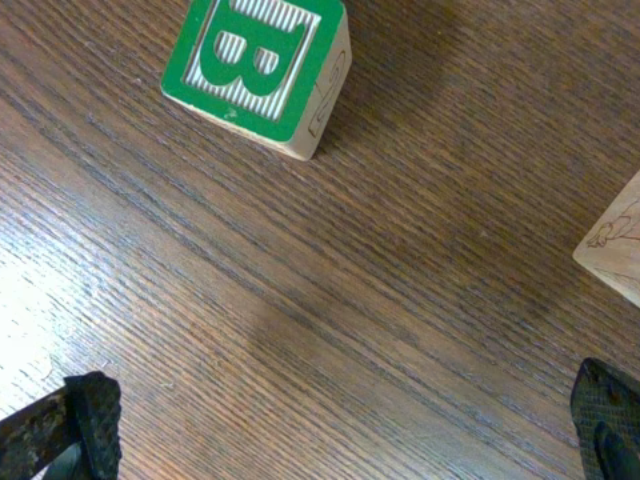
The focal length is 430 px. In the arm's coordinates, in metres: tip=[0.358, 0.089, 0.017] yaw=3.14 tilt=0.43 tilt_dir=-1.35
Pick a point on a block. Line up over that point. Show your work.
Block: at (262, 59)
Where the gripper would land: (340, 356)
Offset right in the picture: about -0.015 m
Offset up in the picture: about 0.073 m
Picture right, in the arm's axes = (cos(yaw), sin(yaw)) = (cos(3.14), sin(3.14)) = (-1.000, 0.002)
Picture up, in the arm's axes = (-sin(yaw), cos(yaw)) = (-0.002, -1.000)
Move = offset right * picture right + offset up * picture up = -0.015 * (-1.000, 0.002) + 0.073 * (-0.002, -1.000) = (0.015, -0.073) m
Goal = tip + move = (0.358, 0.089) + (0.015, -0.073) = (0.373, 0.016) m
Distance to move = sqrt(0.015^2 + (-0.073)^2) = 0.075 m
Lined up before the move (within 0.02 m)? 0.075 >= 0.02, so no
